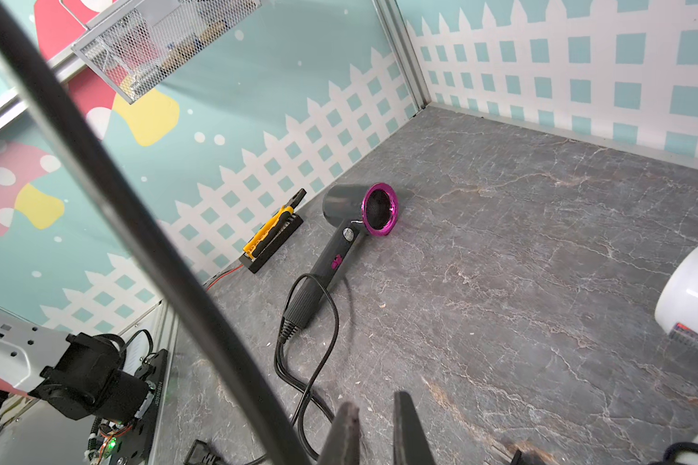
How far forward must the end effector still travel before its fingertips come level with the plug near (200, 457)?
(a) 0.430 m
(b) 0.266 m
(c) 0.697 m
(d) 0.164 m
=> (d)
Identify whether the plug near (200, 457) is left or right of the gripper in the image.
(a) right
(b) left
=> (b)
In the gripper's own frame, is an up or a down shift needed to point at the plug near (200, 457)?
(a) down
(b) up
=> (a)
